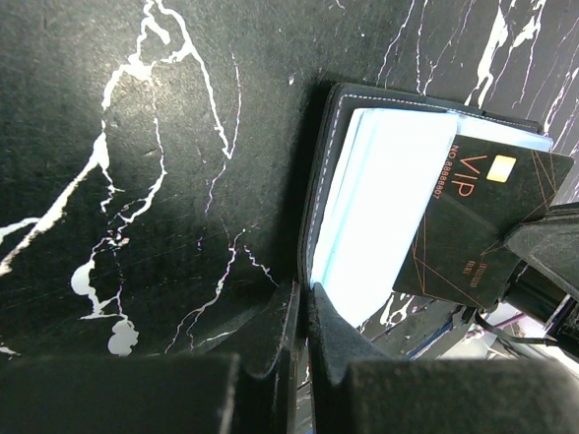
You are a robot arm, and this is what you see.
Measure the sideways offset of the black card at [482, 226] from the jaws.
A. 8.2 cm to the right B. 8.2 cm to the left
A.

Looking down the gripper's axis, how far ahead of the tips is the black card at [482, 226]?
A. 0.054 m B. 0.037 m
B.

